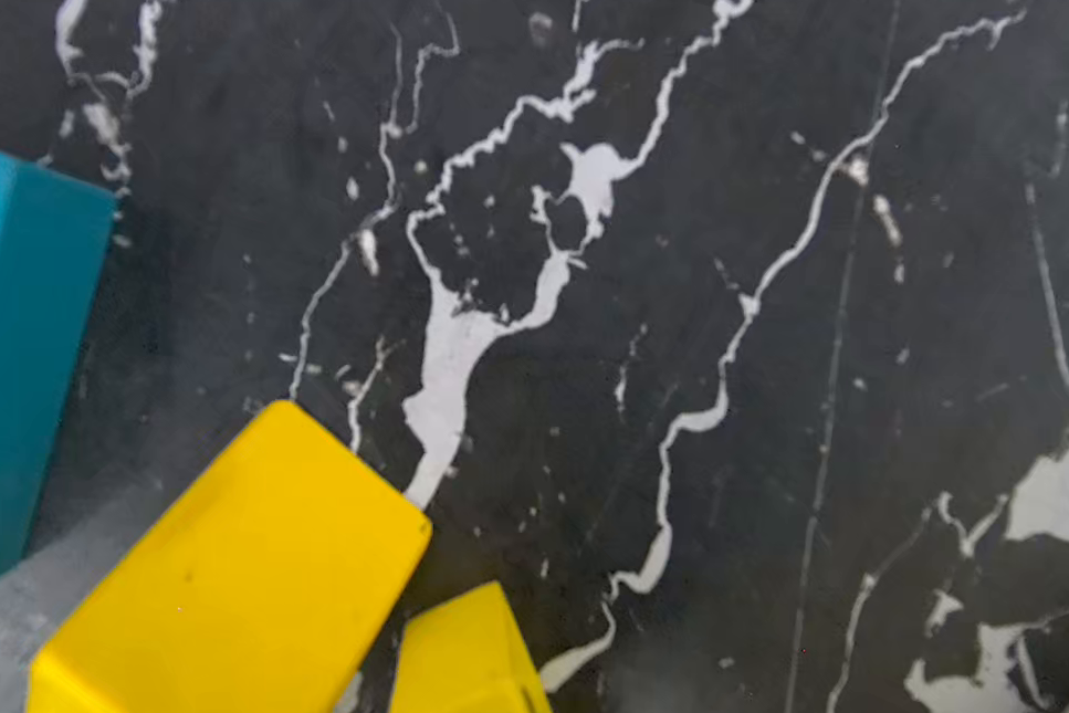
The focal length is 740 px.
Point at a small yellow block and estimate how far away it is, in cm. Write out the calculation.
Pixel: (191, 674)
Opposite edges: (132, 548), (329, 712)
Size in the image = sqrt((329 - 132)**2 + (712 - 548)**2) = 256 px
Physical size ~ 2.9 cm
Distance = focal length * physical size / size in the image = 740 * 2.9 / 256 = 8.4 cm
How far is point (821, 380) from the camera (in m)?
0.111
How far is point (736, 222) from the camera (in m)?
0.108
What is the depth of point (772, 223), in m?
0.109
